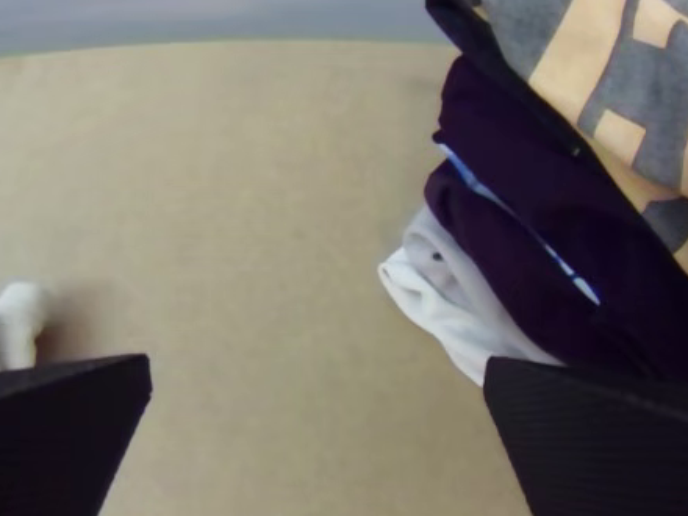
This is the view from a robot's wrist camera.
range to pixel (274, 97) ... 12.4 inches
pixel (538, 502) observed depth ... 3.4 inches
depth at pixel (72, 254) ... 10.5 inches
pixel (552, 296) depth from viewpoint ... 7.8 inches
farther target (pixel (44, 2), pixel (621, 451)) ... pixel (44, 2)
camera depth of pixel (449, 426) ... 9.3 inches
